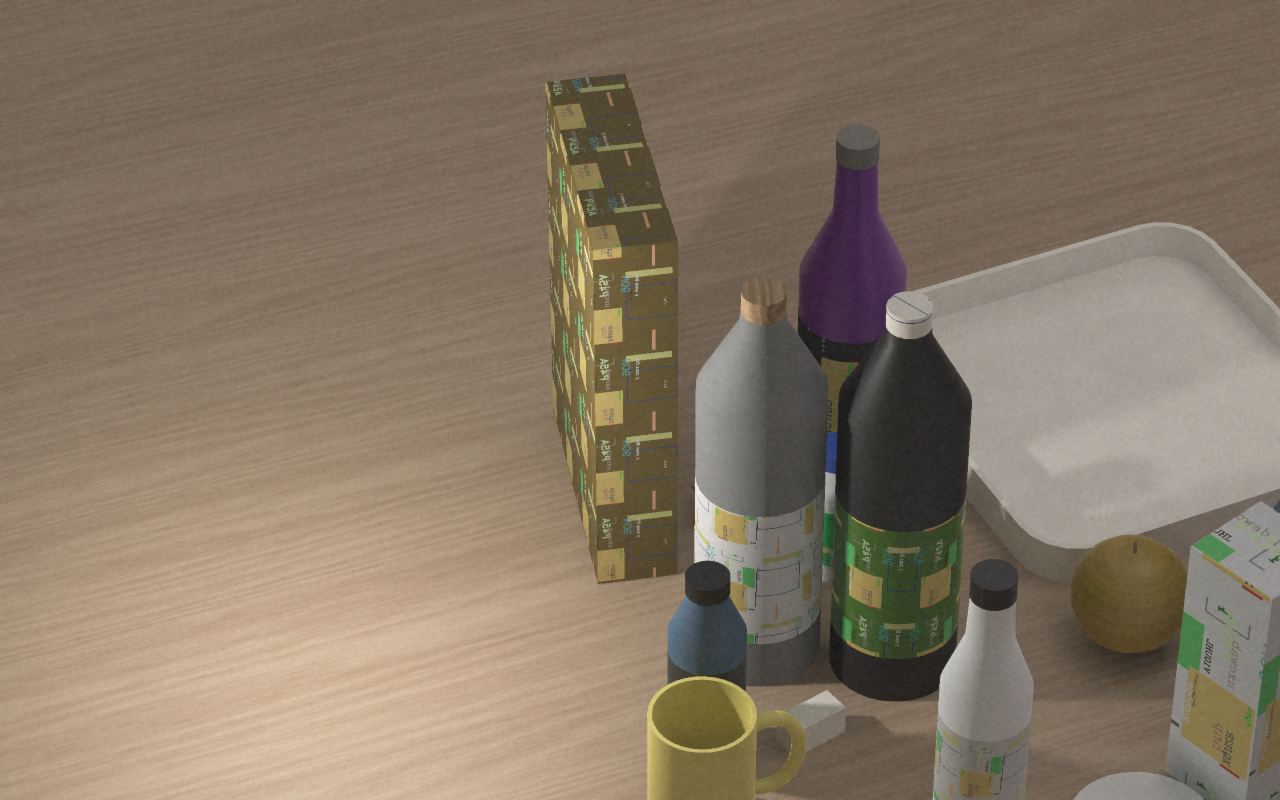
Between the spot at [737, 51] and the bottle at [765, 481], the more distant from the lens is the spot at [737, 51].
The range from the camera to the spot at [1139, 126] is 3.2 metres.
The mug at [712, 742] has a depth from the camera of 2.6 metres.
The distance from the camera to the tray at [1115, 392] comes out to 2.9 metres.
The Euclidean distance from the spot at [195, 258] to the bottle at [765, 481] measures 0.7 metres.
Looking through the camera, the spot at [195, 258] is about 3.1 metres away.
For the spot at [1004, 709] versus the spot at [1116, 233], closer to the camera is the spot at [1004, 709].
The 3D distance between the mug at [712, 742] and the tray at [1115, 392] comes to 0.5 metres.
